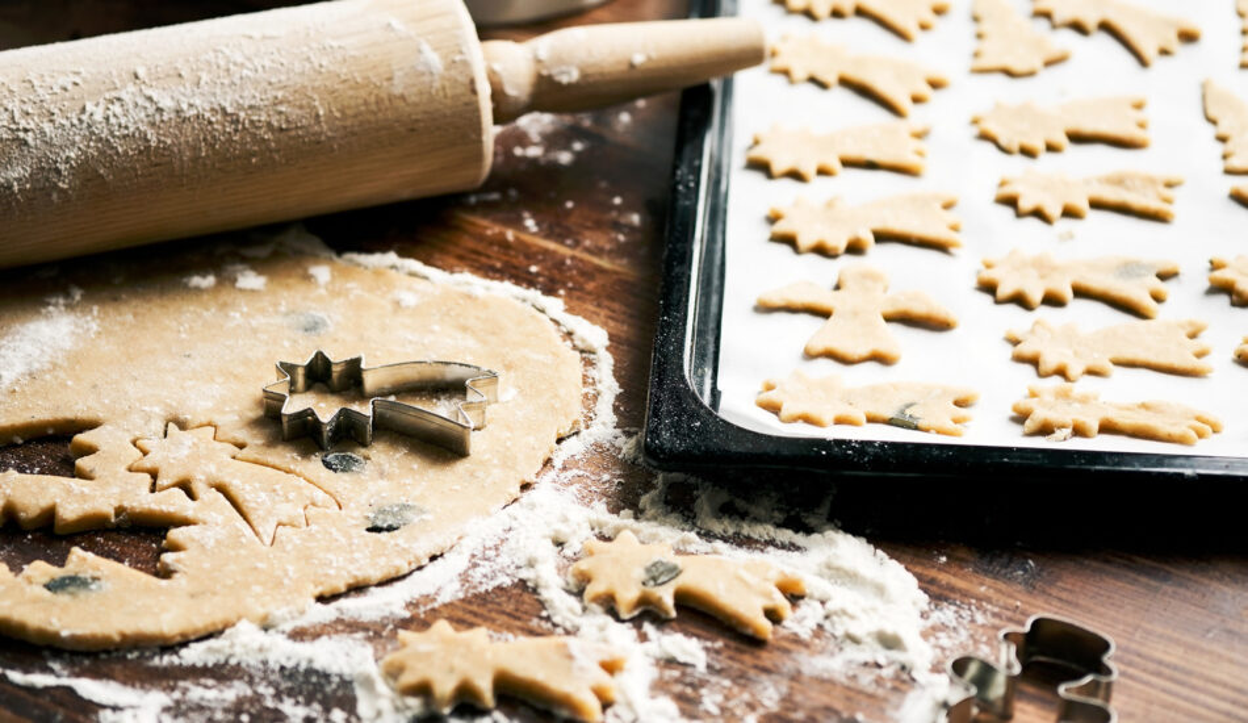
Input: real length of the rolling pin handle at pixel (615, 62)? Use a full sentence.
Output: Judging from the image, the rolling pin handle at pixel (615, 62) is about 9.7 cm long.
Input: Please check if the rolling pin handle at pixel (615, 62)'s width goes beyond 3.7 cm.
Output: No
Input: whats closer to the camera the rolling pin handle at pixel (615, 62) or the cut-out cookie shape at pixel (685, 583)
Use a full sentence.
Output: Between the rolling pin handle at pixel (615, 62) and the cut-out cookie shape at pixel (685, 583), the lens is nearest to the cut-out cookie shape.
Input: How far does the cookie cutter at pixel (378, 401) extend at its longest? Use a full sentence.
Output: Judging from the image, the cookie cutter at pixel (378, 401) is about 6.6 cm long.
